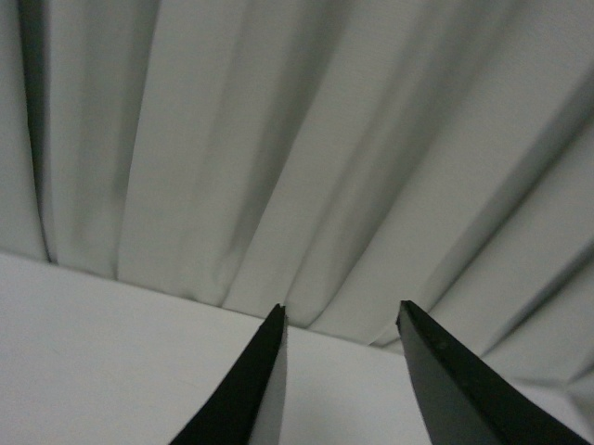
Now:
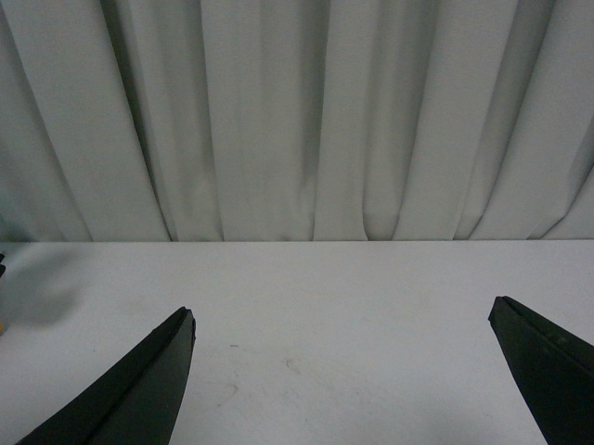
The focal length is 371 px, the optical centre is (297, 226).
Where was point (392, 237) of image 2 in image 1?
[306, 327]
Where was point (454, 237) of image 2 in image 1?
[371, 343]
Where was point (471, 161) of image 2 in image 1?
[414, 290]
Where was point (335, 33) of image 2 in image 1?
[316, 120]
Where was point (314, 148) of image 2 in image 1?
[251, 222]
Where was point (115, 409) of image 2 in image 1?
on the gripper
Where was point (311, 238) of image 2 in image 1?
[220, 305]
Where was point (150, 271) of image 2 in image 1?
[0, 302]
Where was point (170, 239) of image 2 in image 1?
[47, 260]
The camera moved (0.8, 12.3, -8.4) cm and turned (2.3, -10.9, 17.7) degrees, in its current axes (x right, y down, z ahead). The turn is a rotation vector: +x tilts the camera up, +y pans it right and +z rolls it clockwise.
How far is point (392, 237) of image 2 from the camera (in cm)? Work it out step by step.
Match in image 1: (306, 327)
Lens distortion: small
Corrected for the turn = (306, 327) rotated by (-2.3, 10.9, -17.7) degrees = (412, 327)
Parallax in y = 327 - 237 = 90 px
Pixels from centre = 327 - 226 = 101 px
Depth = (focal length · move down - pixels from centre · move ahead) / parallax = (371 · 12.3 - 101 · (-8.4)) / 90 = (4563.3 - (-848.4)) / 90 = 5411.7 / 90 = 60.1 cm
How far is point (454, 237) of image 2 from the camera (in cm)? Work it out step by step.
Match in image 1: (371, 343)
Lens distortion: small
Corrected for the turn = (371, 343) rotated by (-2.3, 10.9, -17.7) degrees = (487, 326)
Parallax in y = 326 - 237 = 89 px
Pixels from centre = 326 - 226 = 100 px
Depth = (focal length · move down - pixels from centre · move ahead) / parallax = (371 · 12.3 - 100 · (-8.4)) / 89 = (4563.3 - (-840)) / 89 = 5403.3 / 89 = 60.7 cm
